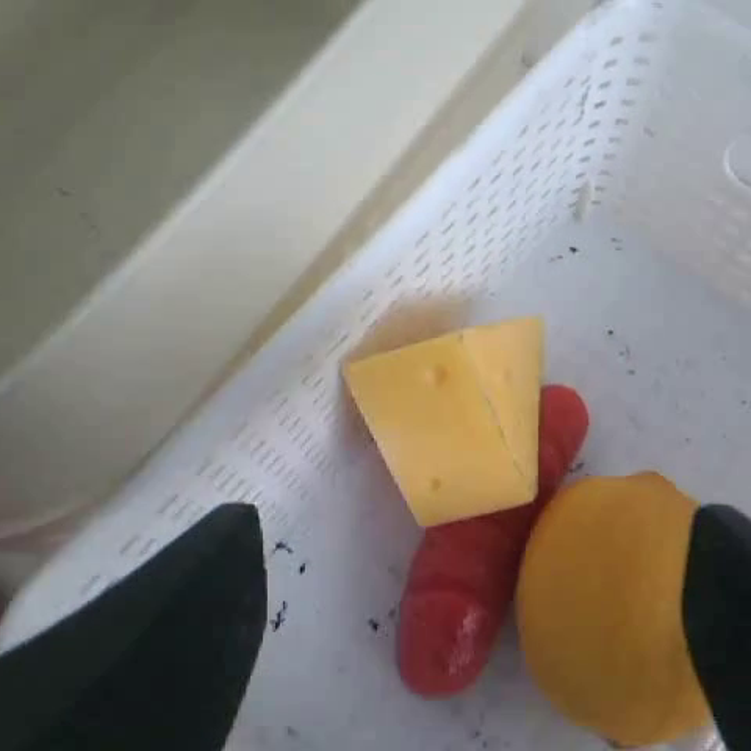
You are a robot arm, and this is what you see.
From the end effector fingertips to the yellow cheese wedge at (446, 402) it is 7.0cm.
